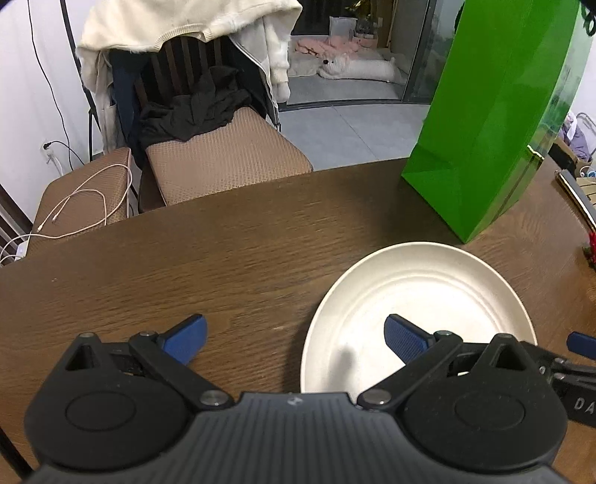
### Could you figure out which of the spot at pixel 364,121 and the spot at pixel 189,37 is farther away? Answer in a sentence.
In this photo, of the spot at pixel 364,121 and the spot at pixel 189,37, the more distant one is the spot at pixel 364,121.

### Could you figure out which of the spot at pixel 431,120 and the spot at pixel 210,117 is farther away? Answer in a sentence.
In this photo, of the spot at pixel 431,120 and the spot at pixel 210,117, the more distant one is the spot at pixel 210,117.

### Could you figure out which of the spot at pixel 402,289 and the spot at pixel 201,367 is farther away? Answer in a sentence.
In this photo, of the spot at pixel 402,289 and the spot at pixel 201,367, the more distant one is the spot at pixel 402,289.

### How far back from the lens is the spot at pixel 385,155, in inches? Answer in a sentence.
Seen from the camera, the spot at pixel 385,155 lies at a depth of 58.5 inches.

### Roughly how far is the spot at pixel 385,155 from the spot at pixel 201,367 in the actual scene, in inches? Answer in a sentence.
In the real scene, the spot at pixel 385,155 and the spot at pixel 201,367 are separated by 61.5 inches, point to point.

